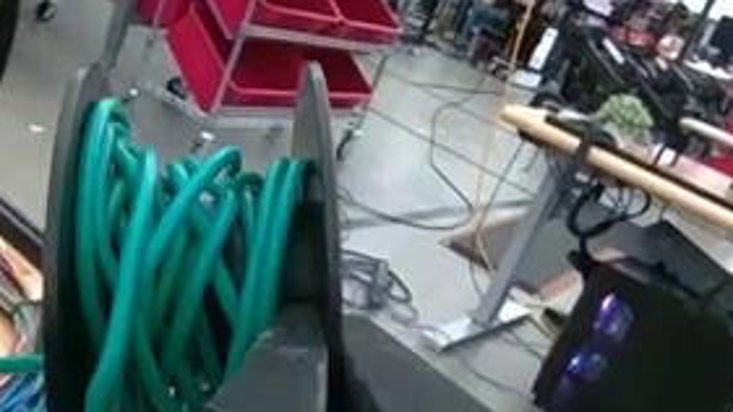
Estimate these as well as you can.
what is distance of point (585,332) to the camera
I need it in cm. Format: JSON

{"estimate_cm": 253.8}

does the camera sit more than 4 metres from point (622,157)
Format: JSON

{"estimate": false}

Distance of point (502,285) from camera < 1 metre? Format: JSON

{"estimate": false}

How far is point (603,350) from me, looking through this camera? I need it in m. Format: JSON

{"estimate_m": 2.505}

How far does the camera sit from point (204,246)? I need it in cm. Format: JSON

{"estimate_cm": 10.6}

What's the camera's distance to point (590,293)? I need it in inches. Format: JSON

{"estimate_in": 99.8}

